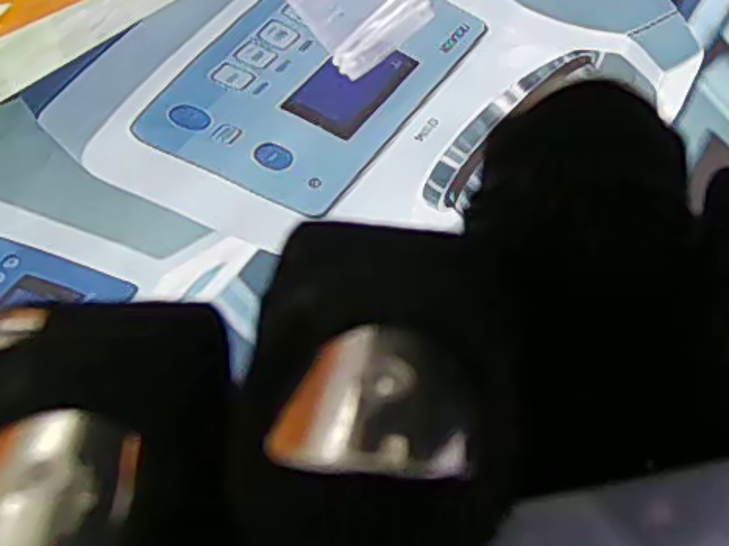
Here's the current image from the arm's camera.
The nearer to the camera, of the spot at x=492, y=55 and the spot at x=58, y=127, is the spot at x=58, y=127.
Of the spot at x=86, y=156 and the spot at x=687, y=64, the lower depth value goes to the spot at x=86, y=156.
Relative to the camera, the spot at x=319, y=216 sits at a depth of 74 cm.
